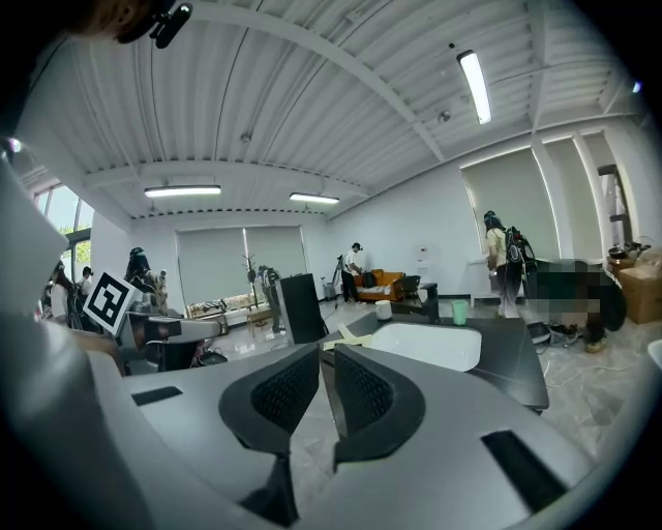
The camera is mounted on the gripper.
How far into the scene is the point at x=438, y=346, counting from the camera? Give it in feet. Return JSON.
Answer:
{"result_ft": 1.6}
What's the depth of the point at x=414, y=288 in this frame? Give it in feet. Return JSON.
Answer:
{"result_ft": 8.7}
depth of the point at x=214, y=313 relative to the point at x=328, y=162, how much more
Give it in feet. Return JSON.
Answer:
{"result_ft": 2.0}
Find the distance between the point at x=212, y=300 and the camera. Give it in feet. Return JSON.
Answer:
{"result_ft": 10.7}
